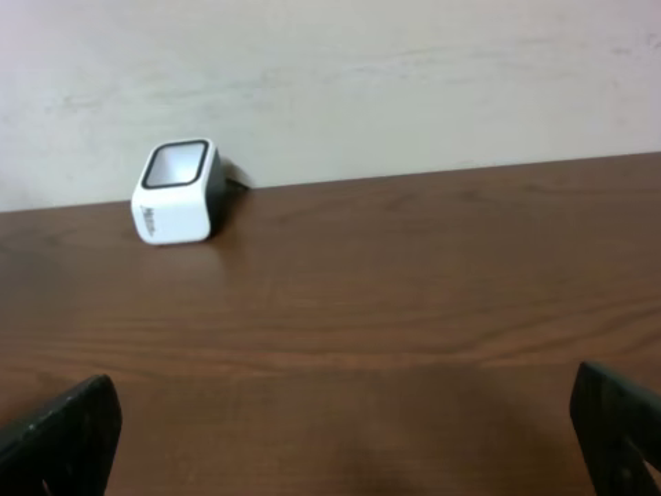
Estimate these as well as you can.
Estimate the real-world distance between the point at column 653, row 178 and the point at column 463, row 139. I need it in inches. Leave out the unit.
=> 8.3
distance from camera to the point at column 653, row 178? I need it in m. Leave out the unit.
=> 0.481
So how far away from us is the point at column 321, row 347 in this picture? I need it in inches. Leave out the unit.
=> 13.5
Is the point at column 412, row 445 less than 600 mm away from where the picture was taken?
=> yes
